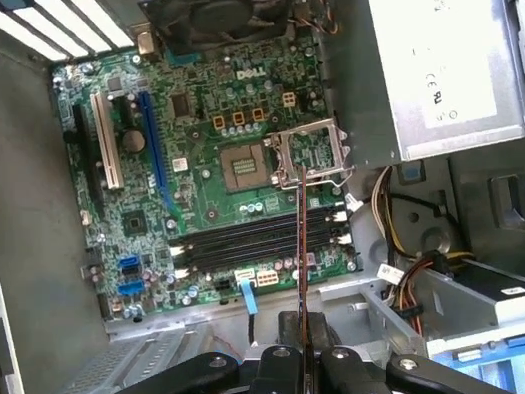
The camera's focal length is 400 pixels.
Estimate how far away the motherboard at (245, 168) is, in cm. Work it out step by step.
Physical span ~ 24.7 cm
Opposite edges: (77, 194), (345, 153)
Apparent span = sqrt((345 - 77)**2 + (194 - 153)**2) = 271 px
Distance = focal length * physical span / apparent span = 400 * 24.7 / 271 = 36.5 cm
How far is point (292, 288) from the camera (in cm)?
38.1
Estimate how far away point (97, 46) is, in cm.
34.5
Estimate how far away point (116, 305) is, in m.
0.36
